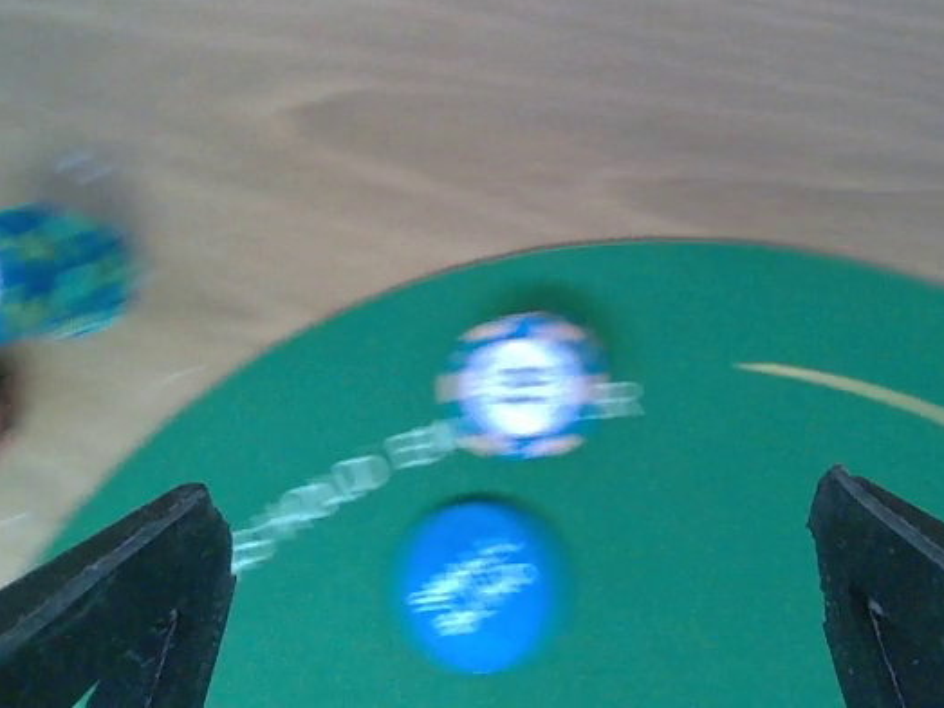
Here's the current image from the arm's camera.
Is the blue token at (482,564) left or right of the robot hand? Left!
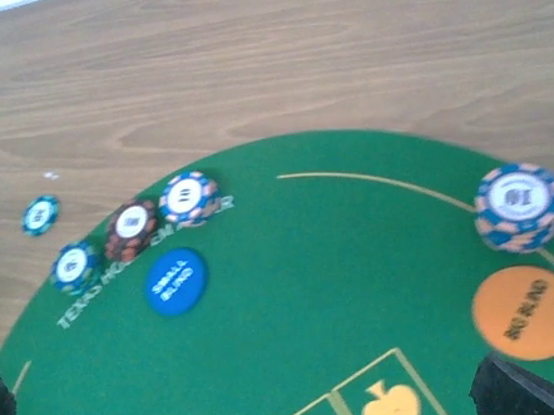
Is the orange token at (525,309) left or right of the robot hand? Right!
